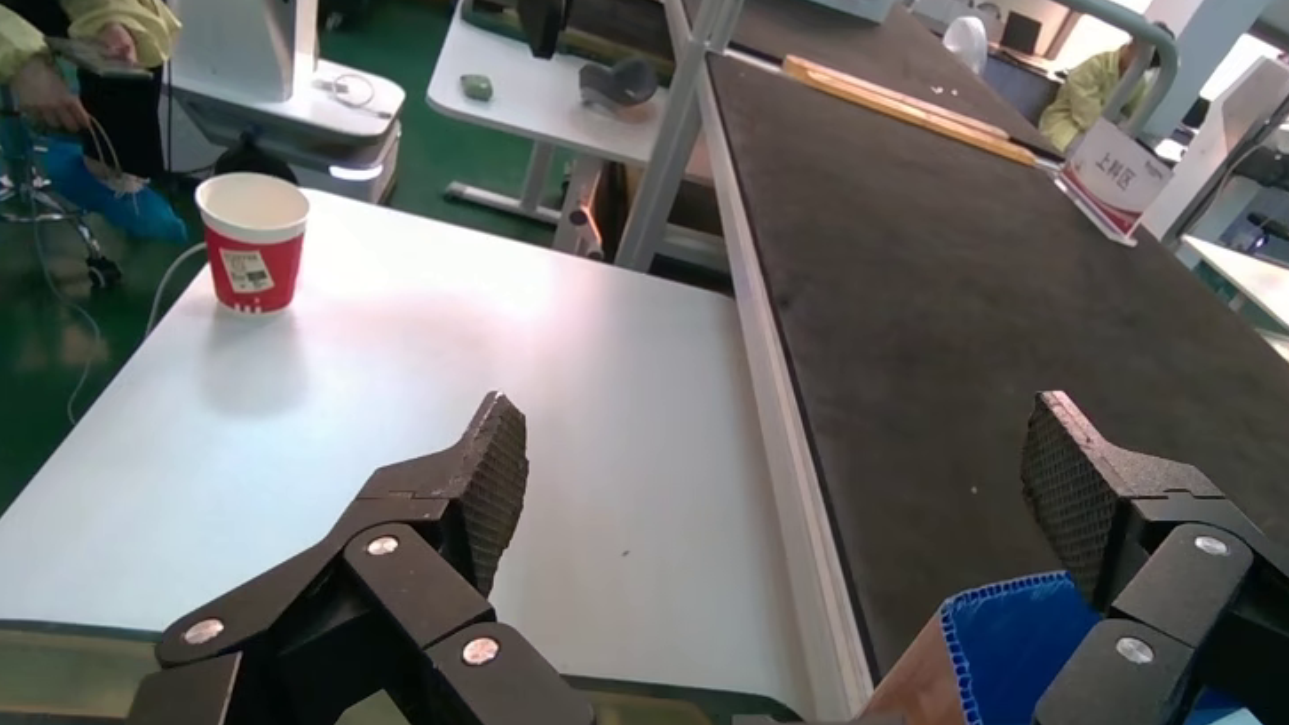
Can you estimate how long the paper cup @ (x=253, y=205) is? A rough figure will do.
13cm
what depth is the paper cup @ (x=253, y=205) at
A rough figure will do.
68cm
